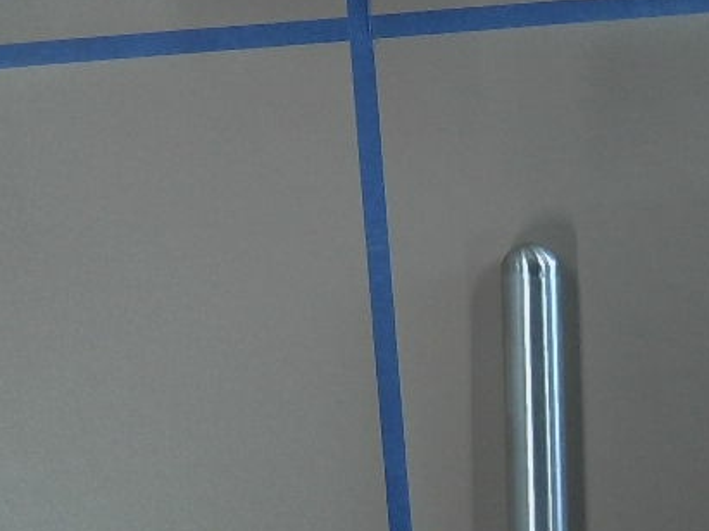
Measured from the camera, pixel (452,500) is 14.0 in away.
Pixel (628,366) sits 13.8 in from the camera.
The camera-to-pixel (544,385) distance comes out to 13.2 in.
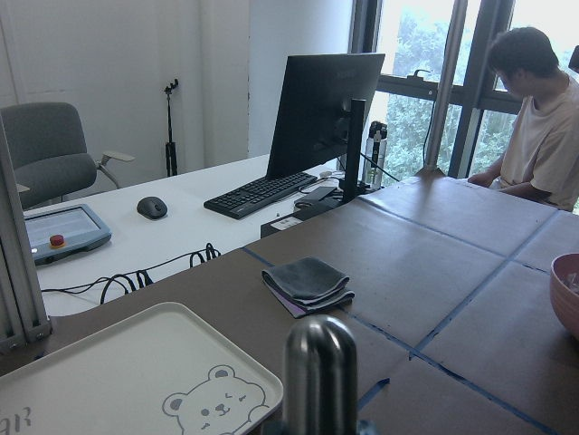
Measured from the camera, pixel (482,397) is 21.3 in away.
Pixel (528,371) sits 23.2 in from the camera.
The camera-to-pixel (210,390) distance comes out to 20.7 in.
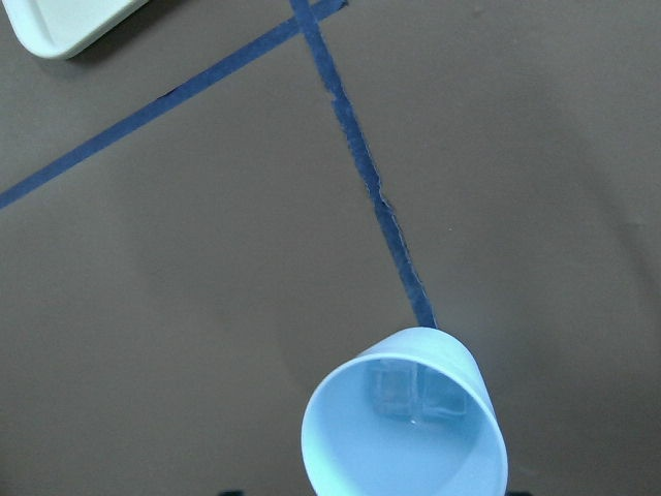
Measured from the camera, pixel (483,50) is 9.2 in away.
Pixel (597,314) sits 8.9 in from the camera.
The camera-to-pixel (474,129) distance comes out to 9.3 in.
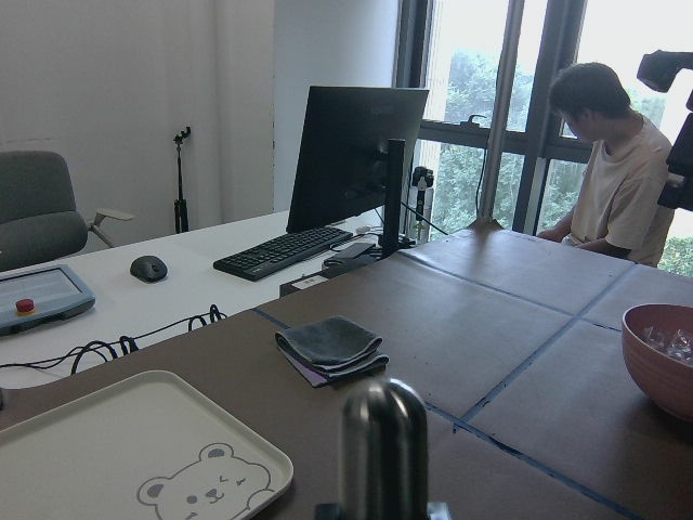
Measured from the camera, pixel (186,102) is 103.3 in away.
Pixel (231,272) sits 49.0 in from the camera.
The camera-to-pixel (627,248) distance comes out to 68.4 in.
